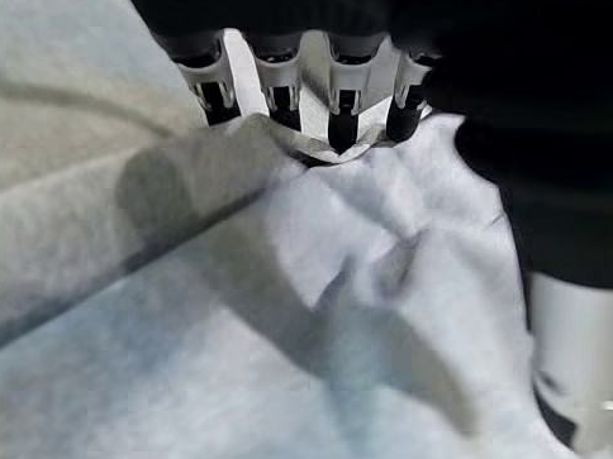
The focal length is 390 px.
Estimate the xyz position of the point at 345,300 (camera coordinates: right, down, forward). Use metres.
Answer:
(0.011, 0.020, 0.113)

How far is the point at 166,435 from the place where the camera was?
80mm

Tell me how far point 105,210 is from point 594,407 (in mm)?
115

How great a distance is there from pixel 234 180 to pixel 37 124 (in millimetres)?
53

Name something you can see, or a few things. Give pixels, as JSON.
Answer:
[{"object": "cloth", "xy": [343, 286]}]

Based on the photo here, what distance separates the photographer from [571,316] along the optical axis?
67 mm

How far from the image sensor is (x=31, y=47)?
127mm

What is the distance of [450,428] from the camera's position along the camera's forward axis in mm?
108

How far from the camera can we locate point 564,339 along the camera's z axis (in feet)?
0.232

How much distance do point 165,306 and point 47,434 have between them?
0.031m

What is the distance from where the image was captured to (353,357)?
10.3cm

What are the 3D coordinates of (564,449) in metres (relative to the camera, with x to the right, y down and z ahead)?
(0.084, 0.072, 0.123)

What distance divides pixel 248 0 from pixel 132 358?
2.91 inches

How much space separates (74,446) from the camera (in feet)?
0.239

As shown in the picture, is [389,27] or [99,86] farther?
[99,86]

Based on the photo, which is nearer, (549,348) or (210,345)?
(549,348)

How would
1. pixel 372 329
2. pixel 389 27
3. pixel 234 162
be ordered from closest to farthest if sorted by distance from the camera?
pixel 389 27 < pixel 372 329 < pixel 234 162

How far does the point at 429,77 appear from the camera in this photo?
0.063 m
